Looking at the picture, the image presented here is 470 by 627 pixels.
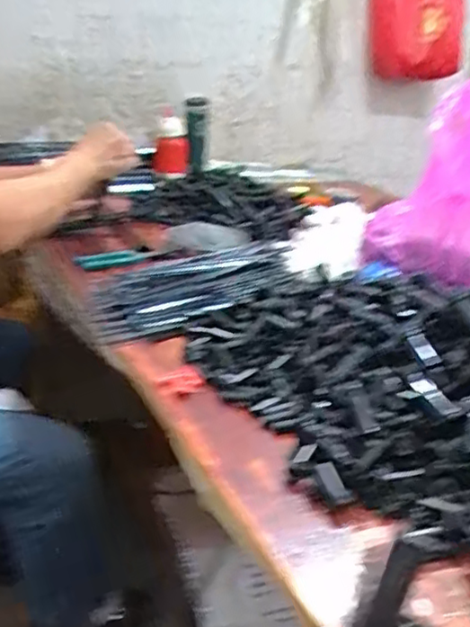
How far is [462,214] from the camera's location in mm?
852

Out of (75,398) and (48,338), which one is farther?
(75,398)

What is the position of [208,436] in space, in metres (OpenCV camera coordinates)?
(-0.024, 0.115, 0.604)

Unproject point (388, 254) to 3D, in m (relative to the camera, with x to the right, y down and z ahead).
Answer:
(0.213, -0.082, 0.891)

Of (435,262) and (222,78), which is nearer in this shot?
(435,262)

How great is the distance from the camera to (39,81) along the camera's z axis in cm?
149.5

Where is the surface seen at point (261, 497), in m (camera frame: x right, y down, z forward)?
(0.022, 0.153, 0.536)

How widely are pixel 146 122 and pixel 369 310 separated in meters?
1.107

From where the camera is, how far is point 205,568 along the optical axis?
1.436 metres

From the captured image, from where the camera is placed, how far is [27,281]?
56.37 inches

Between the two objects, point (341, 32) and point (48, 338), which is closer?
point (48, 338)

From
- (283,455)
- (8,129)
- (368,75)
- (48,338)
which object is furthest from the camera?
(368,75)

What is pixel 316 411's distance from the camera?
0.618m

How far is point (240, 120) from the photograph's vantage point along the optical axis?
179.9 centimetres

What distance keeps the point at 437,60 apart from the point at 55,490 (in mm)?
1534

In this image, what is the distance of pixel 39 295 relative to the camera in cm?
143.9

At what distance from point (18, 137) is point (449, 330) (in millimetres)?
1309

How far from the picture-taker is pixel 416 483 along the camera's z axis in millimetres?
519

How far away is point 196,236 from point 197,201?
5.92 inches

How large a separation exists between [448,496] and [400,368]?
0.527 feet

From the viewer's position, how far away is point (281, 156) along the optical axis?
1.921 metres

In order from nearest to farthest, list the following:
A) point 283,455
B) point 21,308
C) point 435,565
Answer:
1. point 435,565
2. point 283,455
3. point 21,308

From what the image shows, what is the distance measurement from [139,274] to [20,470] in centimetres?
33.4
